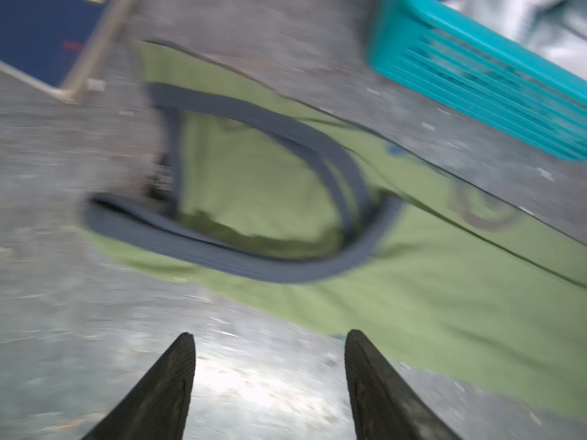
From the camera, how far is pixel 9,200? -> 18.0 centimeters
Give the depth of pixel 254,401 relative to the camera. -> 22.3 centimeters
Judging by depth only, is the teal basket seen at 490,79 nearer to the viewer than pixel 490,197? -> yes
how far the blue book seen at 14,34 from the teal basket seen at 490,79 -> 38.7 centimeters
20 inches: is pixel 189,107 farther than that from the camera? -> no
